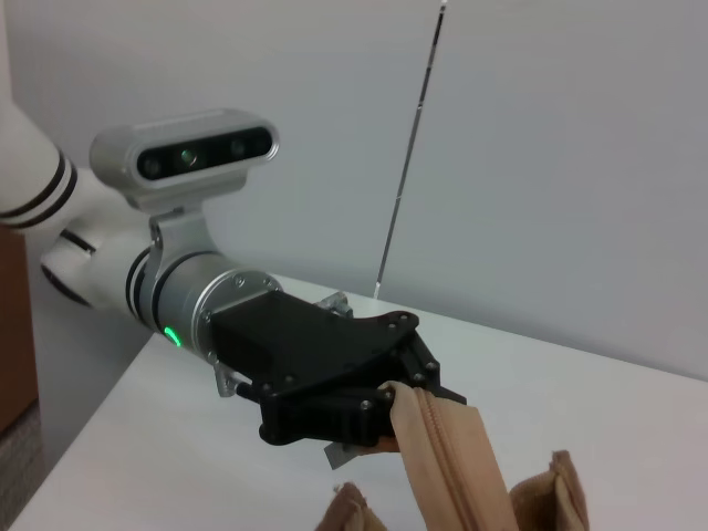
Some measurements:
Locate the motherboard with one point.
No motherboard in view
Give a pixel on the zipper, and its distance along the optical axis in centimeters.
(448, 466), 23.1 centimeters
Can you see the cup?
No
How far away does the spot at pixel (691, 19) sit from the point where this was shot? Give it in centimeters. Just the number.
58.7
